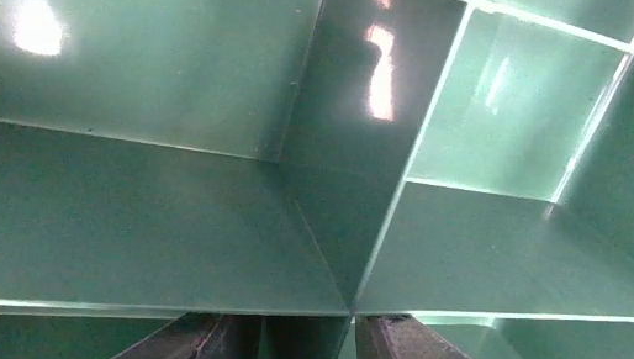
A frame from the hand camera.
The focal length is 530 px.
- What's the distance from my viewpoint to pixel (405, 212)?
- Maybe 150 millimetres.
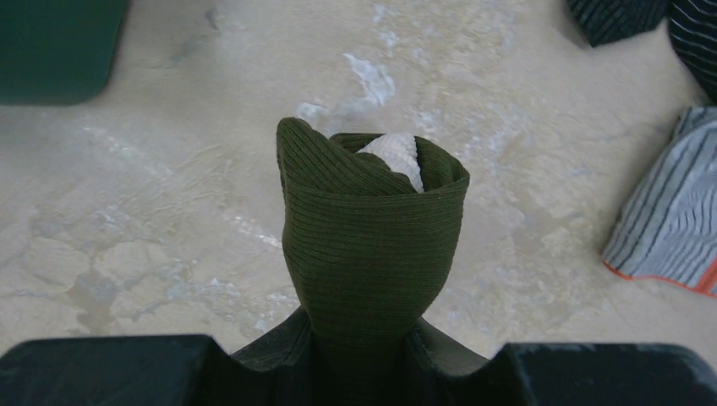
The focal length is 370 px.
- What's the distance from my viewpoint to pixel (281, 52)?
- Maybe 196 millimetres.
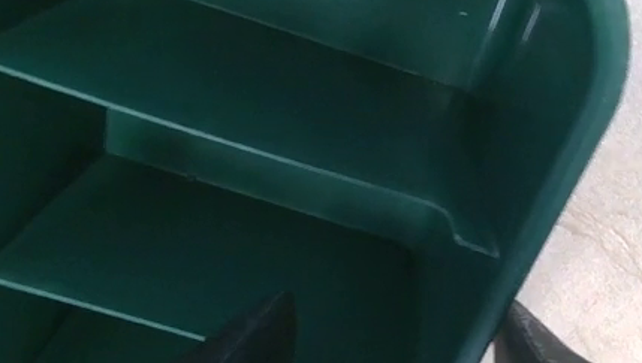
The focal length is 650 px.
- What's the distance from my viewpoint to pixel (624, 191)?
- Maybe 196 millimetres.
